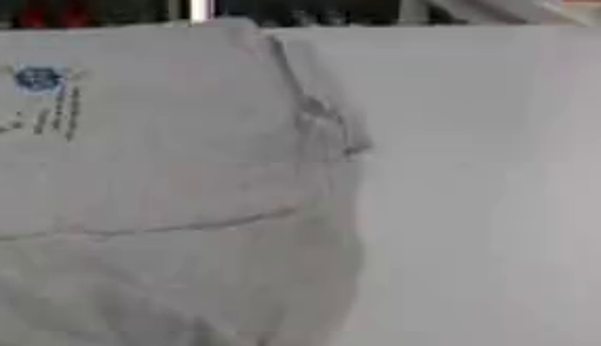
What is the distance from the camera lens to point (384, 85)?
49.0cm

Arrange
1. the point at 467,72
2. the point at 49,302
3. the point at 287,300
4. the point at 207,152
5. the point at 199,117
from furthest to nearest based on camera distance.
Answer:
the point at 467,72
the point at 199,117
the point at 207,152
the point at 287,300
the point at 49,302

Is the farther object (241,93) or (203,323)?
(241,93)

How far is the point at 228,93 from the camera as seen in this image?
0.45 m

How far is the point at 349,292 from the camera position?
0.27m

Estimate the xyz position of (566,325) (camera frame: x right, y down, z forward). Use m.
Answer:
(0.099, 0.058, 0.271)

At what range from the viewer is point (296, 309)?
25.8 cm

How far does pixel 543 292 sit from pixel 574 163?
5.67 inches

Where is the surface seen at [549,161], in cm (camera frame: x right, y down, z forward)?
(13.6, -0.5, 41.1)

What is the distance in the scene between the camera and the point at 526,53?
60.7cm

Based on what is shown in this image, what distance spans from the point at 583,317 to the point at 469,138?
0.543 ft

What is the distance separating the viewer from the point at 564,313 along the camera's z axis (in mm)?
279

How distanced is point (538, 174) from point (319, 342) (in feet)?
0.65

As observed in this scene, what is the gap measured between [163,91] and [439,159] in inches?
6.89

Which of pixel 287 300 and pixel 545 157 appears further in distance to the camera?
pixel 545 157

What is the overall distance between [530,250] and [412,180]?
7.2 cm

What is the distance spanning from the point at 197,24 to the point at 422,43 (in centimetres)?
18.4

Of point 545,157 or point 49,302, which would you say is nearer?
point 49,302

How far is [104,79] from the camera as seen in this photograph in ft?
1.48

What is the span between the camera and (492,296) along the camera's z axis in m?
0.28

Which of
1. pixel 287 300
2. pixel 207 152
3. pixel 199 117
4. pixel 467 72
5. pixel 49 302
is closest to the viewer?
pixel 49 302

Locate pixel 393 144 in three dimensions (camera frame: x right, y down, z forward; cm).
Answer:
(5.0, -1.5, 40.2)

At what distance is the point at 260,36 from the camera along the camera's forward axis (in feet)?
1.83
